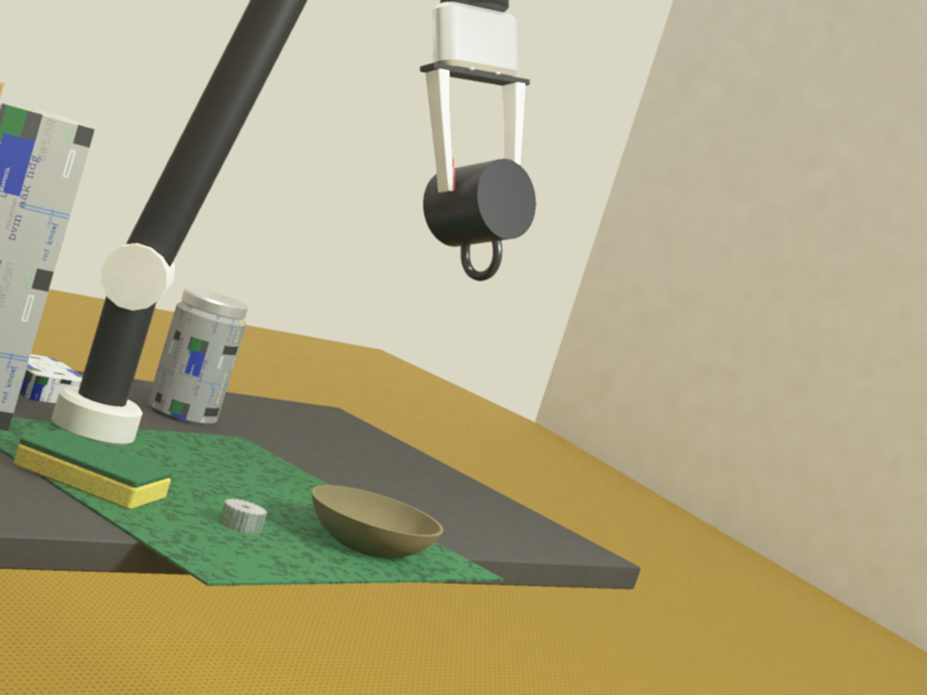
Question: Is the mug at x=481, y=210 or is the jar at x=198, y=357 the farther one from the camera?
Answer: jar

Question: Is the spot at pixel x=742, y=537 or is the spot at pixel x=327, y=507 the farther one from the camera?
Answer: spot at pixel x=742, y=537

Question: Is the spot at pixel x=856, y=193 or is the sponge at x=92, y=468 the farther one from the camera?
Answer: spot at pixel x=856, y=193

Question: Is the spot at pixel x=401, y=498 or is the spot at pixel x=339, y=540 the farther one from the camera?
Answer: spot at pixel x=401, y=498

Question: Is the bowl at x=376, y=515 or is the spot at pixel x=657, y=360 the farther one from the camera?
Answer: spot at pixel x=657, y=360

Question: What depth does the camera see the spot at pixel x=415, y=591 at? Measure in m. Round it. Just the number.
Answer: 3.8

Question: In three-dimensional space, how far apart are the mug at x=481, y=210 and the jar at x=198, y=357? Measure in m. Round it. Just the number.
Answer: 0.4

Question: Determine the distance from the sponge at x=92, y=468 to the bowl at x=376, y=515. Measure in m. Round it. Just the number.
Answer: 0.3

